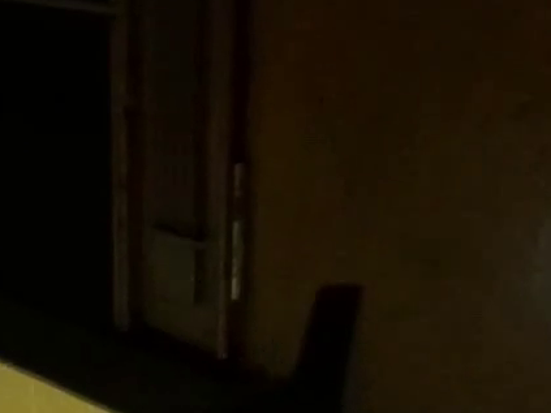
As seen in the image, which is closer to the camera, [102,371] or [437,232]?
[437,232]

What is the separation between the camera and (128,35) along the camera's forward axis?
280 mm

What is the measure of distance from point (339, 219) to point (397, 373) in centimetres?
4.0

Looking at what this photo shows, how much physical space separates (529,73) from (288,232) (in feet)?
0.278

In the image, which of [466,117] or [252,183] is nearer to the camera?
[466,117]

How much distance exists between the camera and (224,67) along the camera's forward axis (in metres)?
0.255

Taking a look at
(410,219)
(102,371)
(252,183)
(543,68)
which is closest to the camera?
(543,68)

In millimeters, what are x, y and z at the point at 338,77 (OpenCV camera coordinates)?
(15, -31, 230)

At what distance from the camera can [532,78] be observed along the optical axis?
0.628 ft

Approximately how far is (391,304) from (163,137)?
0.289 ft

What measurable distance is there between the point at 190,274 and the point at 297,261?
0.140ft

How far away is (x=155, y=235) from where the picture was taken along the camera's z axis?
0.946 feet

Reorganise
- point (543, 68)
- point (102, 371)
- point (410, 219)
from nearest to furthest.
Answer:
point (543, 68)
point (410, 219)
point (102, 371)

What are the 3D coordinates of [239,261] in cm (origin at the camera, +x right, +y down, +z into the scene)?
(-0.9, 1.5, 26.7)

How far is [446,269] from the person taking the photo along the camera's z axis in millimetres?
216

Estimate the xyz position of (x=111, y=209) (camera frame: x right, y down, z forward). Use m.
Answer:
(-0.050, 0.001, 0.312)

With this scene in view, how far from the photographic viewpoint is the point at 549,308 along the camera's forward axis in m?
0.198

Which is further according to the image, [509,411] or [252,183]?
[252,183]

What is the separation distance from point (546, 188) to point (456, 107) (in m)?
0.028

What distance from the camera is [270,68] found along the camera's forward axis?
9.68 inches

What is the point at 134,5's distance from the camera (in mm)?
277

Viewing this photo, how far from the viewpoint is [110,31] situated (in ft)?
0.951

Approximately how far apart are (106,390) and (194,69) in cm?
9.9
